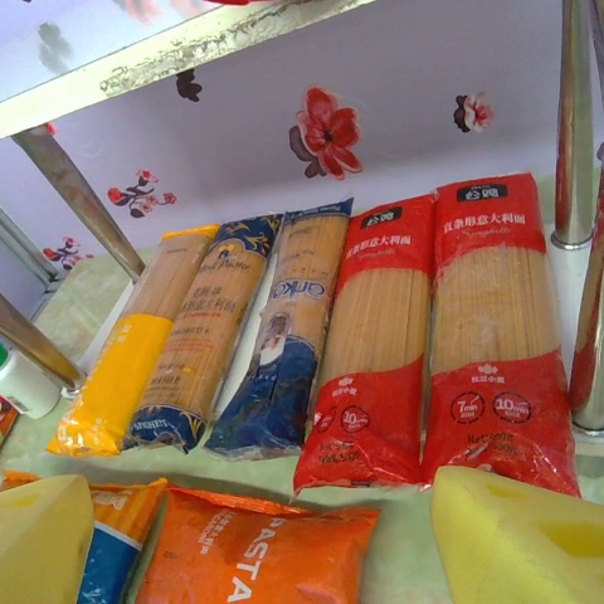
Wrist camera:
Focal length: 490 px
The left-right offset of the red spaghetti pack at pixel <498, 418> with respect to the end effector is 0.138 m to the right.
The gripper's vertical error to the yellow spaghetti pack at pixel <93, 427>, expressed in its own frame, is 0.208 m down.
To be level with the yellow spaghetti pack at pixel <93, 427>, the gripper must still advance 0.276 m.
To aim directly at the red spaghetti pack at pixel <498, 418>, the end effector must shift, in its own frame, down.
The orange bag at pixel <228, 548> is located 0.289 m from the end effector's fingertips.
